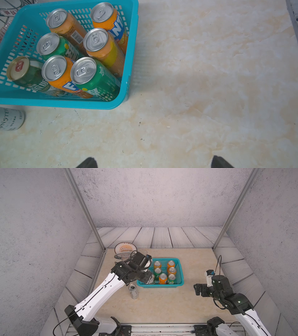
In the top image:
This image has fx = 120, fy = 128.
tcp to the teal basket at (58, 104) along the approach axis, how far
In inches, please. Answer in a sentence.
To be level with the teal basket at (58, 104), the gripper must still advance 5.2 inches.

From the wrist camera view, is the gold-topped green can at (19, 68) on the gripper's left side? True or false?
True.

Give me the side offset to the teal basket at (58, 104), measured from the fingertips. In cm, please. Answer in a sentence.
The lateral move that lines the hand up with the teal basket at (58, 104) is 18.7 centimeters to the left.

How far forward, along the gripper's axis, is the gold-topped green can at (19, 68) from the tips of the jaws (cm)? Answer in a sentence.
The fingertips would draw even with the gold-topped green can at (19, 68) after a forward move of 18.7 centimeters.

